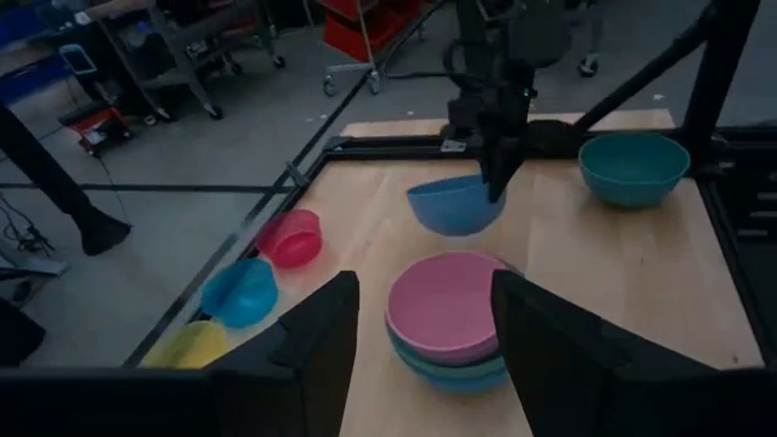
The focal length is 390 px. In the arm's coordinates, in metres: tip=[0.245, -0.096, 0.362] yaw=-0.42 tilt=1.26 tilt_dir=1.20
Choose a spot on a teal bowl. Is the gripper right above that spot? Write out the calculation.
Teal bowl: pixel (489, 364)
Where the gripper would land: below the picture
Offset right in the picture ~ 0.048 m
Offset up in the picture ~ 0.153 m
Picture right, in the arm's axes = (cos(yaw), sin(yaw)) = (cos(-0.42), sin(-0.42)) = (0.913, -0.408)
Picture up, in the arm's axes = (-sin(yaw), cos(yaw)) = (0.408, 0.913)
Move = offset right * picture right + offset up * picture up = 0.048 * (0.913, -0.408) + 0.153 * (0.408, 0.913) = (0.106, 0.120) m
Target = tip + move = (0.245, -0.096) + (0.106, 0.120) = (0.351, 0.024) m
Length of the move = sqrt(0.106**2 + 0.120**2) = 0.160 m
Lined up (within 0.02 m)? 0.160 >= 0.02, so no
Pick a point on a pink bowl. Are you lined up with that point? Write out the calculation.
Pink bowl: pixel (438, 311)
Where the gripper would land: below the picture
Offset right in the picture ~ 0.003 m
Offset up in the picture ~ 0.217 m
Picture right, in the arm's axes = (cos(yaw), sin(yaw)) = (cos(-0.42), sin(-0.42)) = (0.913, -0.408)
Picture up, in the arm's axes = (-sin(yaw), cos(yaw)) = (0.408, 0.913)
Move = offset right * picture right + offset up * picture up = 0.003 * (0.913, -0.408) + 0.217 * (0.408, 0.913) = (0.091, 0.197) m
Target = tip + move = (0.245, -0.096) + (0.091, 0.197) = (0.336, 0.101) m
Length of the move = sqrt(0.091**2 + 0.197**2) = 0.217 m
Lined up (within 0.02 m)? 0.217 >= 0.02, so no
